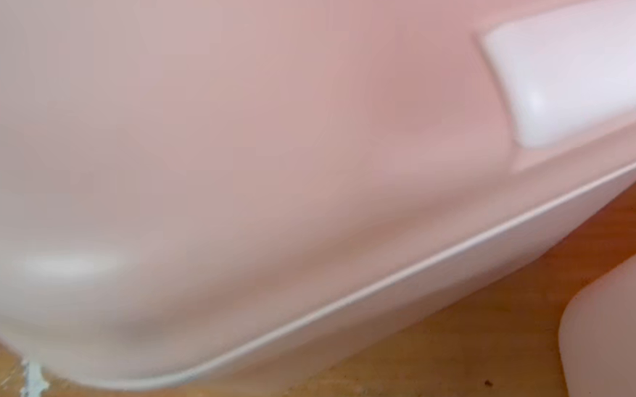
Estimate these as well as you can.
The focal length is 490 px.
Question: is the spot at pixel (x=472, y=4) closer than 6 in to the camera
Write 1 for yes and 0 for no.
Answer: 1

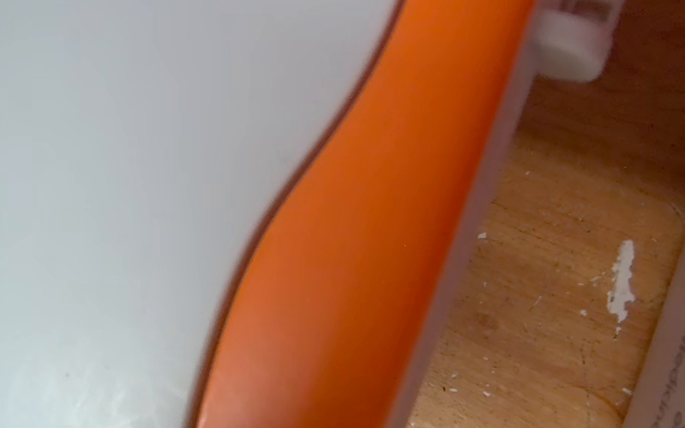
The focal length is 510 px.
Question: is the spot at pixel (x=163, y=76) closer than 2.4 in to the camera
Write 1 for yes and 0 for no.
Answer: 0

